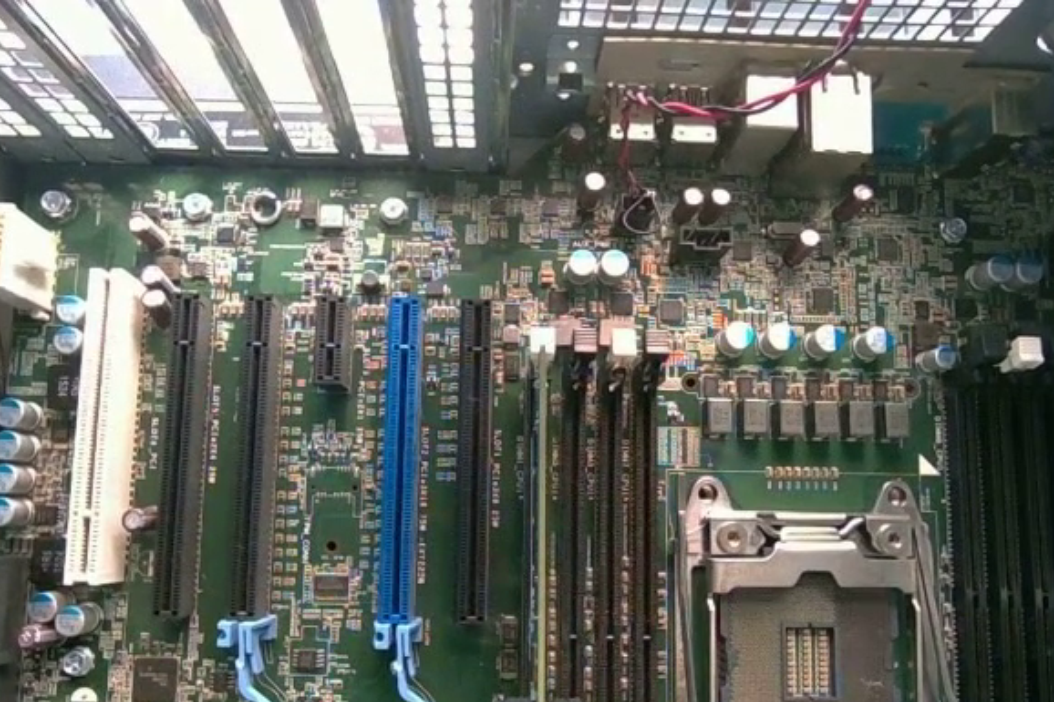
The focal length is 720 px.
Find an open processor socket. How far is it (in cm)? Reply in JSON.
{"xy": [808, 657], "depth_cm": 20.3}
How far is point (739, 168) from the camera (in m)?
0.216
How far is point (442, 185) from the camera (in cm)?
21.9
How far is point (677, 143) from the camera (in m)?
0.207
